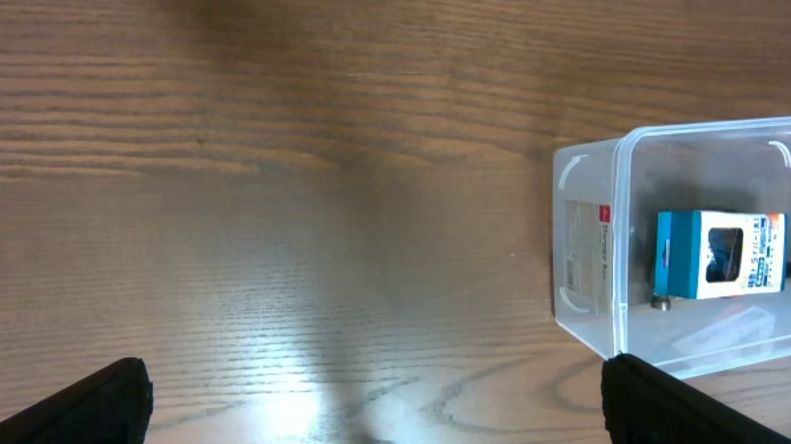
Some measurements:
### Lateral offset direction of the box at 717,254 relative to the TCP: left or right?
I'd say right.

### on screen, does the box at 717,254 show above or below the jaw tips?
The box at 717,254 appears above the jaw tips in the camera image.

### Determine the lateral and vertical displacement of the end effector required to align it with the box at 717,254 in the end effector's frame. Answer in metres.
Move the gripper 0.282 m right and 0.116 m down.

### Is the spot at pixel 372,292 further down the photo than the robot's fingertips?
No.

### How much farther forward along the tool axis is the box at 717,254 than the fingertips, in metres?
About 0.253 m.

